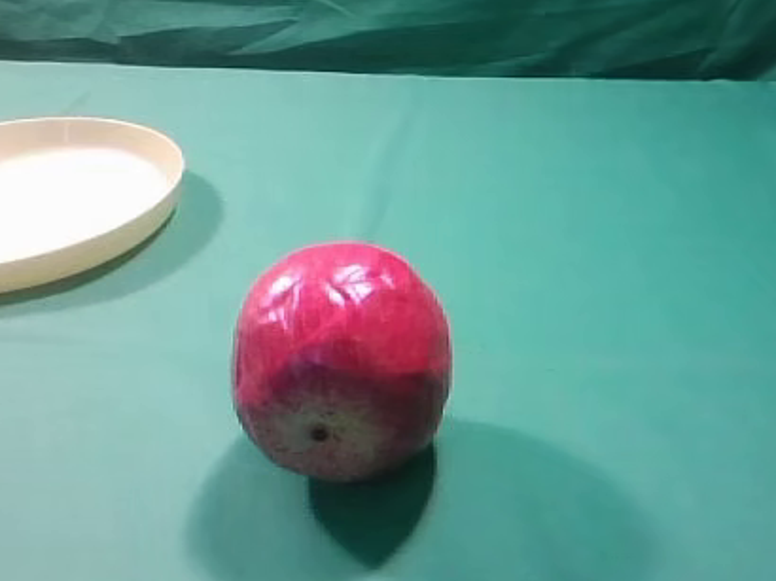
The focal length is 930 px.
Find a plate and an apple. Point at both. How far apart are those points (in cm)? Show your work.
Plate: at (21, 205), depth ≈ 51.7 cm
Apple: at (341, 358), depth ≈ 28.8 cm
Offset in the image plane ≈ 23.1 cm
Depth offset = 51.7 - 28.8 = 22.9 cm
Straight-line distance = √(offset in the image plane² + depth offset²) = √(23.1² + 22.9²) = 32.5 cm
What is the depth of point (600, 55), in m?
0.705
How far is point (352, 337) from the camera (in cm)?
28.9
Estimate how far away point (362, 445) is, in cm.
30.4
